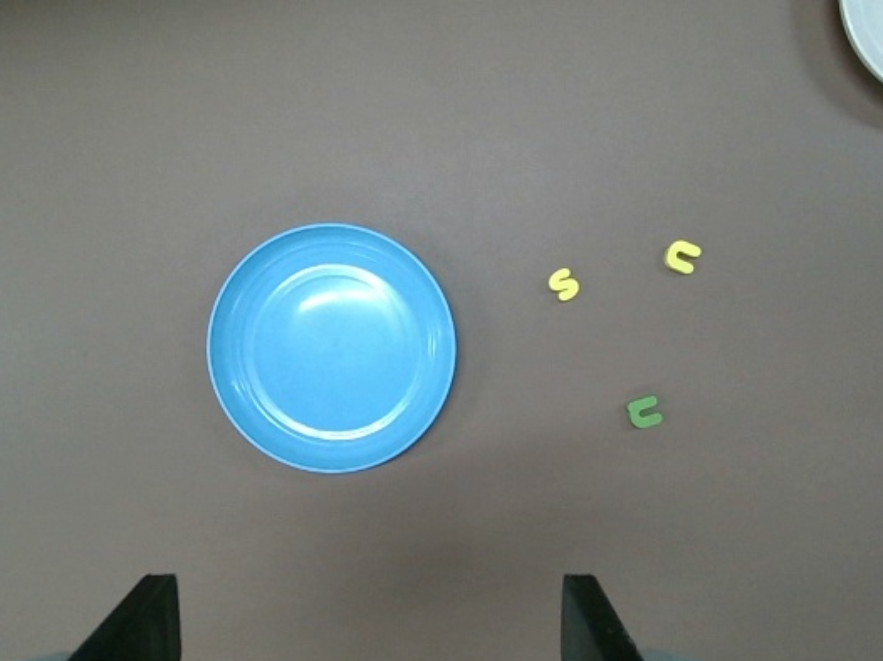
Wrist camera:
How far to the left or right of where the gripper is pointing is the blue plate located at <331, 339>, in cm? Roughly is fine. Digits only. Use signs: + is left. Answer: 6
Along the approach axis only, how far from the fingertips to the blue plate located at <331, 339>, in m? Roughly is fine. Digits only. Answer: 0.37
